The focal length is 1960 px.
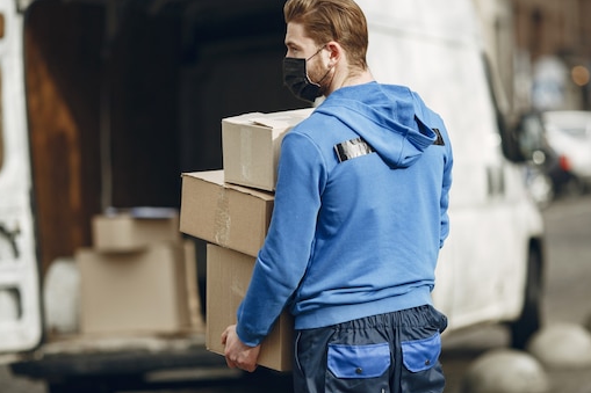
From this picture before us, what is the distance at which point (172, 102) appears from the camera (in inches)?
491

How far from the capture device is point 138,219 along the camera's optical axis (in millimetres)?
10476

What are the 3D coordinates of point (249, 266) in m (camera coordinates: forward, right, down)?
(5.19, -0.12, 0.18)

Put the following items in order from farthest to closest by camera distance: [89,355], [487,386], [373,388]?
[487,386], [89,355], [373,388]

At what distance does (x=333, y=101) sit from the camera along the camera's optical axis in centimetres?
485

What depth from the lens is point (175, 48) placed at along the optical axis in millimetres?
12468

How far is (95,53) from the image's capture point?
436 inches

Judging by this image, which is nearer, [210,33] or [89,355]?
[89,355]

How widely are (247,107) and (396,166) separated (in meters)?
7.81

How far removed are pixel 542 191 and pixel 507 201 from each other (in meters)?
24.0

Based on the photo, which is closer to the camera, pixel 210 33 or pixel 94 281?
pixel 94 281

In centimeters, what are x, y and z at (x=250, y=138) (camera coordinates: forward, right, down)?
(511, -12, -15)

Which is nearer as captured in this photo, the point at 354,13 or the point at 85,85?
the point at 354,13

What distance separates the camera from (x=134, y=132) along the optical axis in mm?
11733

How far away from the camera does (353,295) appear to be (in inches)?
187

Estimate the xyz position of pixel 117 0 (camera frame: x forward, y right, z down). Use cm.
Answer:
(1118, -101, -112)

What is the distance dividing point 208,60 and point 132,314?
300cm

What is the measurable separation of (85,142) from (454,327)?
2.31 meters

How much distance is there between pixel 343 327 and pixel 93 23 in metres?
6.46

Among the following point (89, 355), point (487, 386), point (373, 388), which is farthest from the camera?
point (487, 386)

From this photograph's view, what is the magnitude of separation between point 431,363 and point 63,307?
212 inches

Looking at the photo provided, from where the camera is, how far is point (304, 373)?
4797mm

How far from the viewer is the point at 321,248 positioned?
4.79 metres
